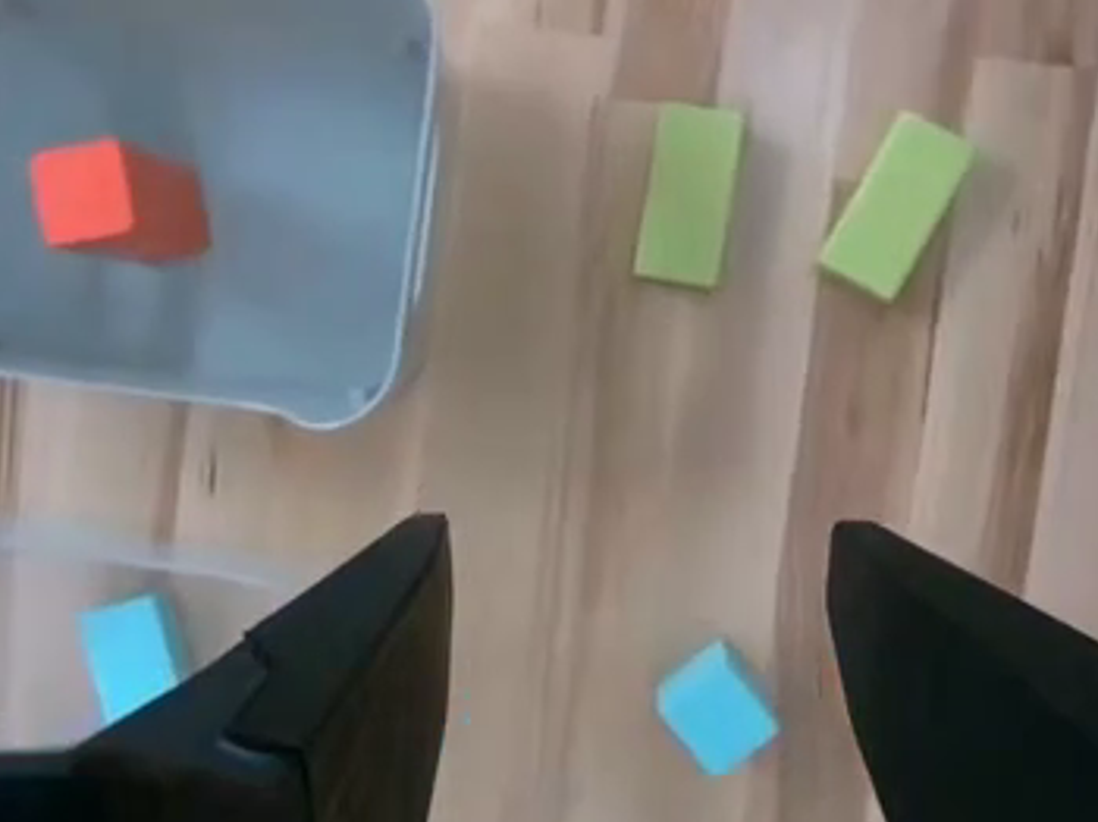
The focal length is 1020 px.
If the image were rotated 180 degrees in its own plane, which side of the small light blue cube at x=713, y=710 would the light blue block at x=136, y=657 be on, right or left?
right
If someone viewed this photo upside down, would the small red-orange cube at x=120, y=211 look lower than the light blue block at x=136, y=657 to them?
yes
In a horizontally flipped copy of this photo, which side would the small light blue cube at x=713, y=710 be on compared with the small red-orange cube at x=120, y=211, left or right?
left
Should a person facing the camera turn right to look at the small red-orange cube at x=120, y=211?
yes
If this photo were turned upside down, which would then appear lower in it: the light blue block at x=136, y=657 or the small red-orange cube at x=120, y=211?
the small red-orange cube
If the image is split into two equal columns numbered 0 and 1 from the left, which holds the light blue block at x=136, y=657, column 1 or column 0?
column 0
